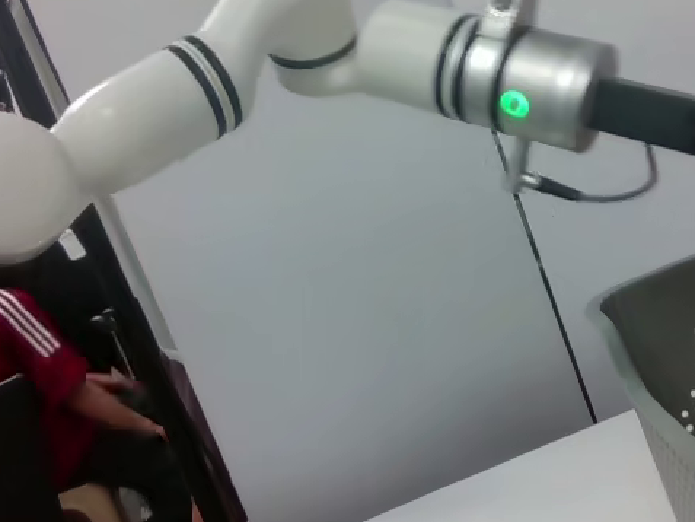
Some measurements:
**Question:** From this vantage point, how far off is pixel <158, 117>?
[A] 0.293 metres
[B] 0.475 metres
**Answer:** B

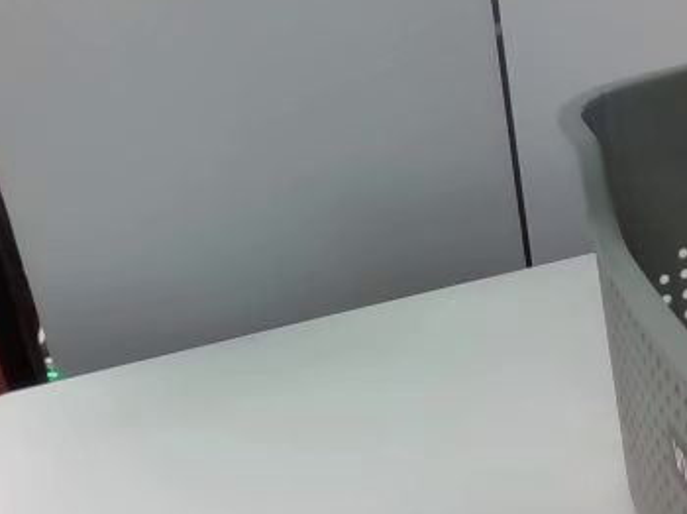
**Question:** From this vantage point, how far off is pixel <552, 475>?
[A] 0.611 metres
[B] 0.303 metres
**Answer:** A

